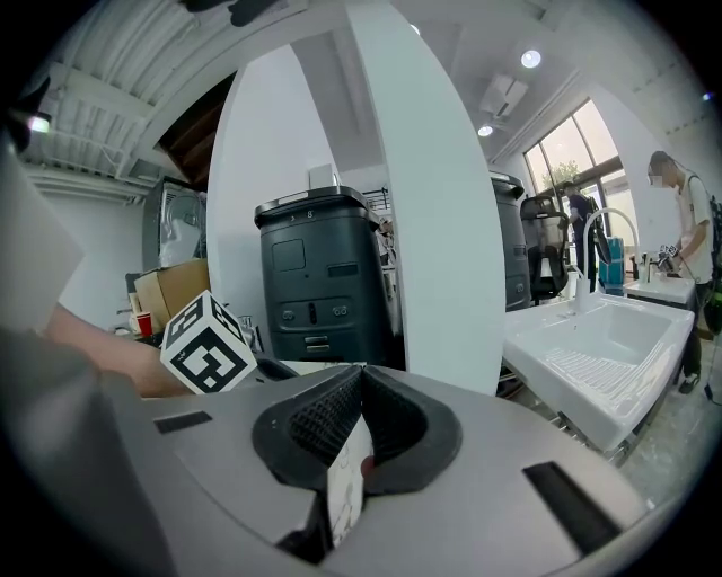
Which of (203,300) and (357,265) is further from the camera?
(357,265)

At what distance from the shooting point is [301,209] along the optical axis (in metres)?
0.639

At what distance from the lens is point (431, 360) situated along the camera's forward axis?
12.50 inches

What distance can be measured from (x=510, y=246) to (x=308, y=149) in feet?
7.391

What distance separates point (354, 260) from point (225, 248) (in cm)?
62.7

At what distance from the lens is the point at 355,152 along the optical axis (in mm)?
4418

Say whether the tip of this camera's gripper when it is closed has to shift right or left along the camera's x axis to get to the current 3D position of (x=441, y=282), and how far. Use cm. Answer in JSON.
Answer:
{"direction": "right", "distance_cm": 15.4}

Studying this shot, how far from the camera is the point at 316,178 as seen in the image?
5.540ft

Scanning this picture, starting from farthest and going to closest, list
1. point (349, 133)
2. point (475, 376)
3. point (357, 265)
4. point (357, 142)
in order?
1. point (357, 142)
2. point (349, 133)
3. point (357, 265)
4. point (475, 376)

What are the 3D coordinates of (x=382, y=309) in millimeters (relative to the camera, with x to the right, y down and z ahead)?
(89, 115, 732)

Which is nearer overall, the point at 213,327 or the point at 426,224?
the point at 213,327

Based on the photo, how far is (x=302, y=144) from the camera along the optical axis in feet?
5.109

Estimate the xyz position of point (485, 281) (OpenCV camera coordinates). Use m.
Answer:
(0.238, -0.004, 0.288)

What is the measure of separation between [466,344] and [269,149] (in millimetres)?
1584

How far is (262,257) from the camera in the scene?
0.718 metres

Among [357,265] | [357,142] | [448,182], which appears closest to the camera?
[448,182]

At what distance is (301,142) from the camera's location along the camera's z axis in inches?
59.95

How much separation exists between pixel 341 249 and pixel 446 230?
43.8cm

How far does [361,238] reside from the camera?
2.218ft

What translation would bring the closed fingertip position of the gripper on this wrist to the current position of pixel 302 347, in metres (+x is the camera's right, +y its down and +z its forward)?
(-0.251, 0.227, 0.583)

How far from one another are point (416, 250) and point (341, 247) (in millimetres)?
406

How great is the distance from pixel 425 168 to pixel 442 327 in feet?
1.016

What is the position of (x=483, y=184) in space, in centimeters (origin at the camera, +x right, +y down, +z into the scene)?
(23.8, -19.5, 26.6)

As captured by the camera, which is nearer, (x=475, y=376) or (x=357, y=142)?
(x=475, y=376)

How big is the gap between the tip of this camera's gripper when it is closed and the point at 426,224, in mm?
276

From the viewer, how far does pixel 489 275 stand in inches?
11.25

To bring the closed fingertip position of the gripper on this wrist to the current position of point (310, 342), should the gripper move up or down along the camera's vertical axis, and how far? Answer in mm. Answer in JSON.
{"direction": "down", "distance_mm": 197}
